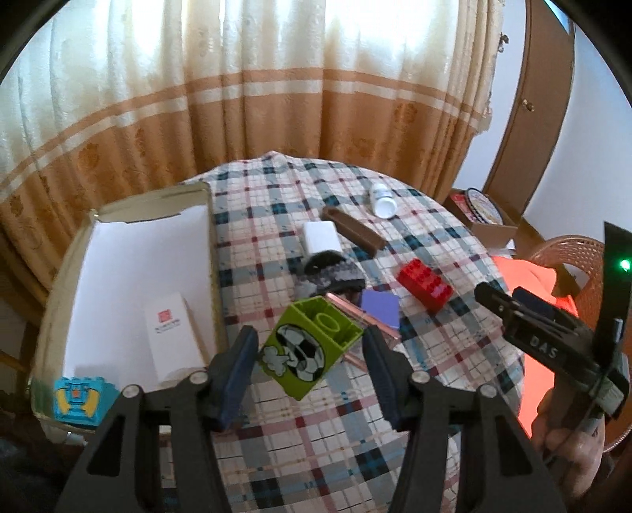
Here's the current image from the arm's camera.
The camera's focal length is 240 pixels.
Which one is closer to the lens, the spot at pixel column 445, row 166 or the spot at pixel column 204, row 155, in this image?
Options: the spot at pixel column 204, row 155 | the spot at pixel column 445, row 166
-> the spot at pixel column 204, row 155
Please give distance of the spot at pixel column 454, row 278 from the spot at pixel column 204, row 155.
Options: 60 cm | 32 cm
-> 60 cm
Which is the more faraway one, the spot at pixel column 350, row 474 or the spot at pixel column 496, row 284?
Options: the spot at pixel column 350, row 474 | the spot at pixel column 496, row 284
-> the spot at pixel column 496, row 284
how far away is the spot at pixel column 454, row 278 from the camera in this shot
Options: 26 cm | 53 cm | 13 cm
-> 26 cm
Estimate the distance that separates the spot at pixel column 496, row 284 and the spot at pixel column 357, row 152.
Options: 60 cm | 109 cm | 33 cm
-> 60 cm
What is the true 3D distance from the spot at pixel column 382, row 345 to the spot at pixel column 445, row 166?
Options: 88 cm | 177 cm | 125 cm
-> 88 cm
